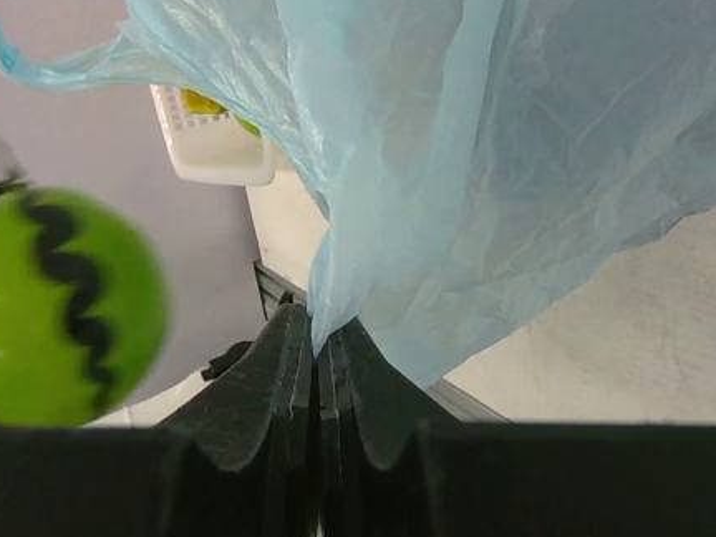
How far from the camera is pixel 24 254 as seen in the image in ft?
0.666

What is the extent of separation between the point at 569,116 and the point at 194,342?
80.3 centimetres

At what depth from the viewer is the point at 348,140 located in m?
0.132

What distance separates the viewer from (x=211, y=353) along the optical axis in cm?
92.5

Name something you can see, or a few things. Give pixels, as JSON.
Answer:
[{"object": "crinkly light-blue bag", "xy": [488, 115]}]

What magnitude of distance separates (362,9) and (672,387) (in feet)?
0.859

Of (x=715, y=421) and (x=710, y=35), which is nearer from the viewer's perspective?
(x=710, y=35)

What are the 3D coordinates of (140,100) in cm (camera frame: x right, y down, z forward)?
(-27.6, -21.3, 80.0)

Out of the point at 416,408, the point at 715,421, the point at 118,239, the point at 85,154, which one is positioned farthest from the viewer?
the point at 85,154

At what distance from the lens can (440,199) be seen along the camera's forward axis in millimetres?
140

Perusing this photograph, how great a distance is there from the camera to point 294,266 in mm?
776

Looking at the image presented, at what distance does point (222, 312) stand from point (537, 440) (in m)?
0.908

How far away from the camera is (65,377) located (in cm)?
20.9

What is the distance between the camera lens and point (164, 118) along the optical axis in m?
0.691

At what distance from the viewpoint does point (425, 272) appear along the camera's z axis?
152 mm

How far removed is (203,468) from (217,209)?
865mm

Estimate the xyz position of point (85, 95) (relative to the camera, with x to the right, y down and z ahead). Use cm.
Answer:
(-33.4, -21.2, 76.7)
